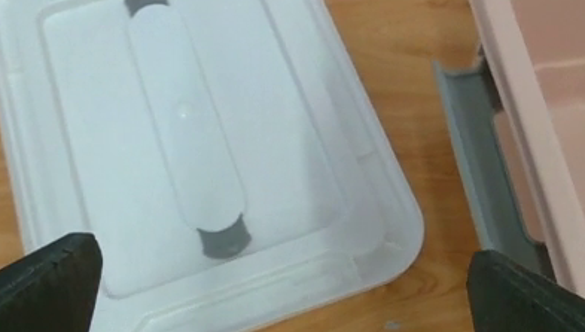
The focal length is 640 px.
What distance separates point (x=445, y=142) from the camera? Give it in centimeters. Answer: It's roughly 40.2 cm from the lens.
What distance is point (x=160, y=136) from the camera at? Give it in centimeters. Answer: Depth: 40.2 cm.
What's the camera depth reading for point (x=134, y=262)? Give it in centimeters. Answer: The camera is 37.0 cm from point (x=134, y=262).
